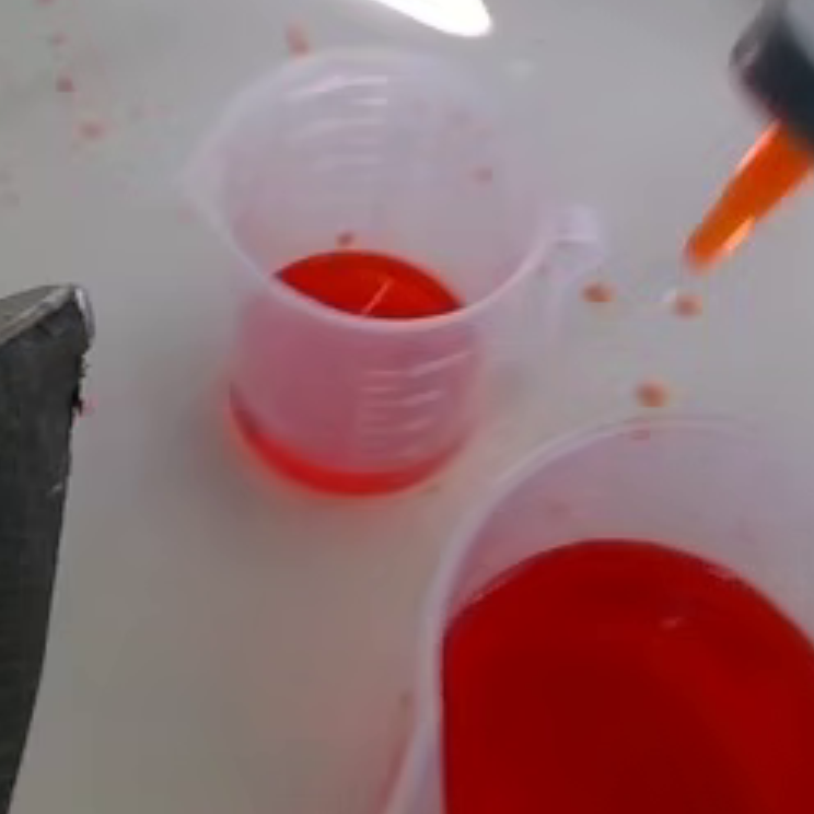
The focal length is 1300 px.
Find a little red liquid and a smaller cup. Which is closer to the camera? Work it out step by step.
Little red liquid: at (654, 743), depth ≈ 25.1 cm
Smaller cup: at (362, 152), depth ≈ 31.0 cm
Depths: 25.1 < 31.0
Answer: little red liquid
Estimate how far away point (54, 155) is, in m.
0.374
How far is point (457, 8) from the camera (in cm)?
43.1
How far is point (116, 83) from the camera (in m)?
0.392
